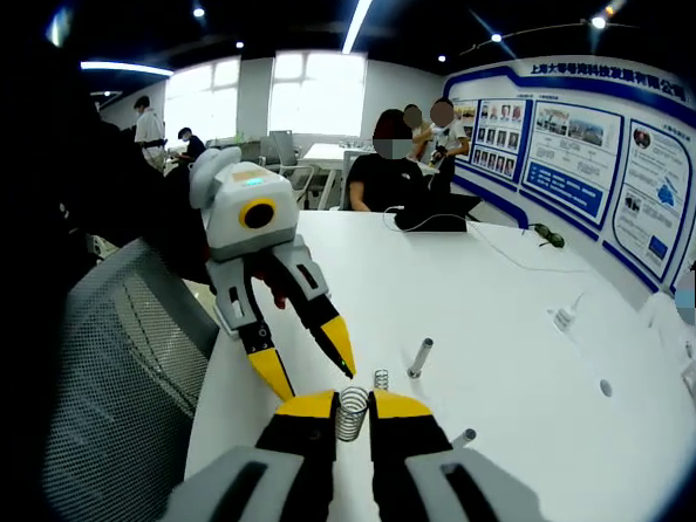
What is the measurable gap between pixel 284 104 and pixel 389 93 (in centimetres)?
194.1

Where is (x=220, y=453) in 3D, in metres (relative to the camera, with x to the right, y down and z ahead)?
(-0.122, 0.177, 0.154)

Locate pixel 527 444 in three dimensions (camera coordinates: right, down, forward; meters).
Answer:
(0.201, 0.202, 0.160)

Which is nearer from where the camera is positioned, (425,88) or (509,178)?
(509,178)

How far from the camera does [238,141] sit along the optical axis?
384.3 cm

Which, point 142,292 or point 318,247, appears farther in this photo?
point 318,247

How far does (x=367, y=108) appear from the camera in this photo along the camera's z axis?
12.891ft

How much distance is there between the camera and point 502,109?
229.8 cm

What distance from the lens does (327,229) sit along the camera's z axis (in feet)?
1.96

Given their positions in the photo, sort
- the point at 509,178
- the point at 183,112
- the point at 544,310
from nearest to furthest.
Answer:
the point at 544,310
the point at 509,178
the point at 183,112

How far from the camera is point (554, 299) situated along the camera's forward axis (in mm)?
411

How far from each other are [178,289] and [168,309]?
29 mm

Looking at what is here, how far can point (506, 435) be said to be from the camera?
0.18m

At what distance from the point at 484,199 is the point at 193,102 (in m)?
5.33

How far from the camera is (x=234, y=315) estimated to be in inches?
6.39

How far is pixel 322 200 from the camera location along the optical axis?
2.00 m

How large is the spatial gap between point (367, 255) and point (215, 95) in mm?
4944

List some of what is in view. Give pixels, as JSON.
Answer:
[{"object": "mesh chair", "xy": [117, 373]}, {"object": "spring", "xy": [348, 423]}]
